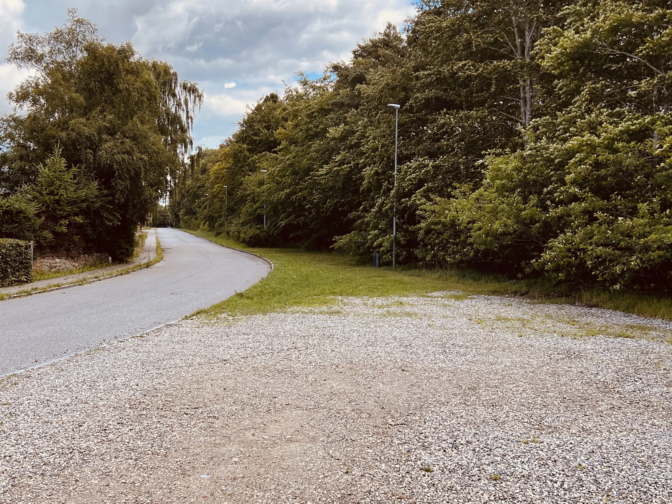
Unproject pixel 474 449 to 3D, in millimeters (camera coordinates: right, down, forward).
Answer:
(1136, 1639, 4757)

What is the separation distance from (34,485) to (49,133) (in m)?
20.7

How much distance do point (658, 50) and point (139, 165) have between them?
17.9 metres

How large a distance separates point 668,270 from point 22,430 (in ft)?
43.5

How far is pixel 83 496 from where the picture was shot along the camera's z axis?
355 cm

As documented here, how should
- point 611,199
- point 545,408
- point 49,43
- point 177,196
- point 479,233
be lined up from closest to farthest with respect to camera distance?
1. point 545,408
2. point 611,199
3. point 479,233
4. point 49,43
5. point 177,196

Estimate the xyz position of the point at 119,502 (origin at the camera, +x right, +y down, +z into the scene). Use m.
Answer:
(-1.44, 1.65, 3.51)

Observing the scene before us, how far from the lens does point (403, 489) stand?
3.96 m

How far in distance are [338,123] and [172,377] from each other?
27.5 metres

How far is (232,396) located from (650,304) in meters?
10.9

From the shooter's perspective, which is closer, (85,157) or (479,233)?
(479,233)

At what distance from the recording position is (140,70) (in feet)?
78.9

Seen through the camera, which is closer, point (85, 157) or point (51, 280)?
point (51, 280)

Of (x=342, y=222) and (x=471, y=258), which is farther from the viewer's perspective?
(x=342, y=222)

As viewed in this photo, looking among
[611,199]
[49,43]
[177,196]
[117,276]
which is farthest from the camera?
[177,196]

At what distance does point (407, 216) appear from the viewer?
2382cm

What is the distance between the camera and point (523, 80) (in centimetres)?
1885

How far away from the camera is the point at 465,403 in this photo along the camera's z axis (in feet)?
19.6

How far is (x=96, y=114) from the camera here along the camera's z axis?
21764 millimetres

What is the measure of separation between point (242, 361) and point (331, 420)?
97.2 inches

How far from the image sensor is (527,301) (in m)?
15.0

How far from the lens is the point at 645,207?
11921mm

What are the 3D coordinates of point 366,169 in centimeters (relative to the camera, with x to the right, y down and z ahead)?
(135, -377, 2465)
